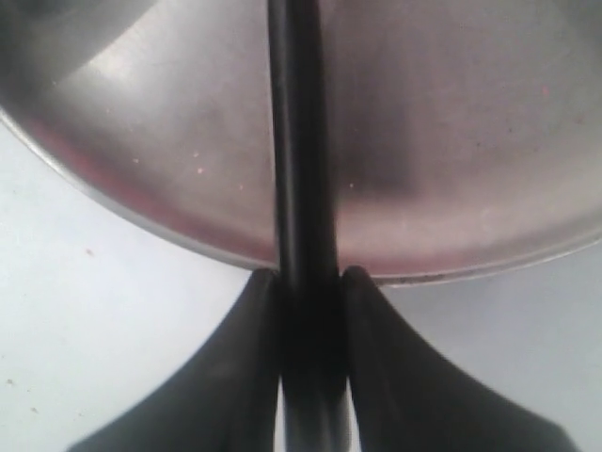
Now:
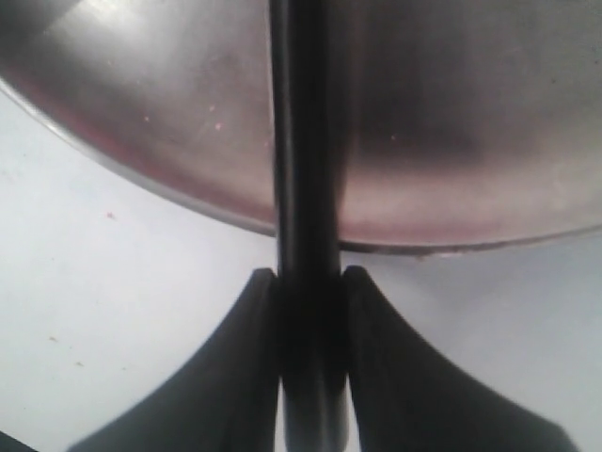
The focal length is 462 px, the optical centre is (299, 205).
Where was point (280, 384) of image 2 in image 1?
on the gripper
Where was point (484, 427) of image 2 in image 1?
on the gripper
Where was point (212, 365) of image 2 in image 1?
on the gripper
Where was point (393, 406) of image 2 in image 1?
on the gripper
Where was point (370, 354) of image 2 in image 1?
on the gripper
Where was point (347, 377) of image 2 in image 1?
on the gripper
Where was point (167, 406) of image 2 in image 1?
on the gripper
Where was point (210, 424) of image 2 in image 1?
on the gripper
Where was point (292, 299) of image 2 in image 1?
on the gripper
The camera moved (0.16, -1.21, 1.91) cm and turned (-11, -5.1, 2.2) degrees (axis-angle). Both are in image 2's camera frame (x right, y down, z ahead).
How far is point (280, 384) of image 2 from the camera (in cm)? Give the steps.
Same point in image 1: it moves with the camera, so can't triangulate
Estimated depth ≈ 7.2 cm
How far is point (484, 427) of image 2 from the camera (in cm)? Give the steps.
Same point in image 1: it moves with the camera, so can't triangulate
Estimated depth ≈ 5.8 cm
